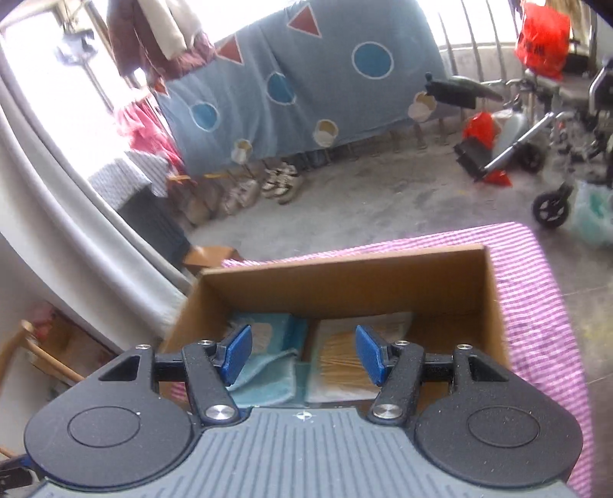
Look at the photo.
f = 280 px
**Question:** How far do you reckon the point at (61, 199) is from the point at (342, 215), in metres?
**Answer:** Straight line: 1.229 m.

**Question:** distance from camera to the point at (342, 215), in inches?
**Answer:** Looks like 52.1 in.

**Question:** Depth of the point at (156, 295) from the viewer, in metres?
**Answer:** Roughly 1.103 m.

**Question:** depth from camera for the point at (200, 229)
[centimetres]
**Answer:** It's 182.2 cm away.

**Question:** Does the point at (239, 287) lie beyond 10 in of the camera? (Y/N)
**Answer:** Y

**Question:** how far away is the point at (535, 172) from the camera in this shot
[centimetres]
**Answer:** The depth is 96.6 cm.

